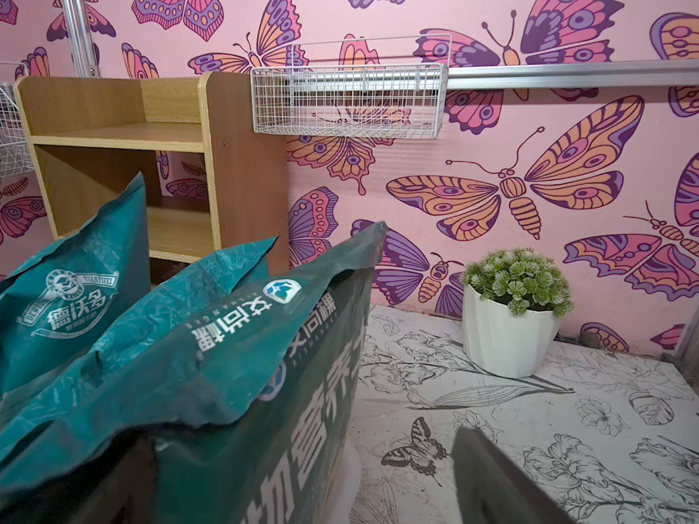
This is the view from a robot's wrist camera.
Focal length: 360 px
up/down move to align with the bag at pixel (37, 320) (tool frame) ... Down by 55 millimetres
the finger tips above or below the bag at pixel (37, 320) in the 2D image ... Below
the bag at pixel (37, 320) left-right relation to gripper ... Left
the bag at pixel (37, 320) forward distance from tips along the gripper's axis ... 126 millimetres
